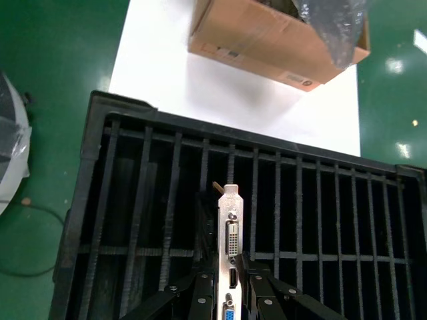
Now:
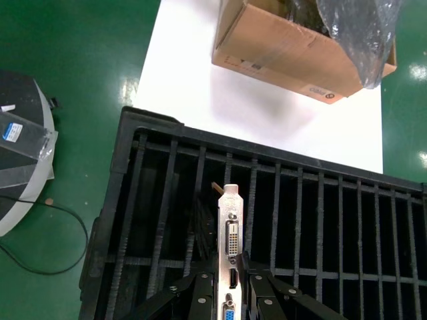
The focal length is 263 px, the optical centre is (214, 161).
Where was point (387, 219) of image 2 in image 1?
[364, 201]
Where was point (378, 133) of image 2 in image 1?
[355, 119]
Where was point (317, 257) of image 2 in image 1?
[297, 239]
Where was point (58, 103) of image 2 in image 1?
[31, 98]
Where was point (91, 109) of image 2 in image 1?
[67, 104]
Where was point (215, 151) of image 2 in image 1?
[192, 137]
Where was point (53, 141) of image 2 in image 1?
[27, 137]
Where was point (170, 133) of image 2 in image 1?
[143, 118]
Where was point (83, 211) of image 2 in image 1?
[63, 210]
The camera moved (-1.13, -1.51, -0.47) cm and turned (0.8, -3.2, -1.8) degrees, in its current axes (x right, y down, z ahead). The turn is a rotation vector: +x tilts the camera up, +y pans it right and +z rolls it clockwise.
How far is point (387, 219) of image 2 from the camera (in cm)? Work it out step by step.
Match in image 1: (364, 201)
Lens distortion: small
Corrected for the turn = (364, 201) rotated by (-0.8, 3.2, 1.8) degrees = (383, 211)
Shift in y = 211 − 219 = -8 px, too small to triangulate
Depth by eye ≈ 45.2 cm
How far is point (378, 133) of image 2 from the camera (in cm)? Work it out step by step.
Match in image 1: (355, 119)
Lens distortion: small
Corrected for the turn = (355, 119) rotated by (-0.8, 3.2, 1.8) degrees = (375, 126)
Shift in y = 126 − 133 = -7 px, too small to triangulate
Depth by eye ≈ 66.0 cm
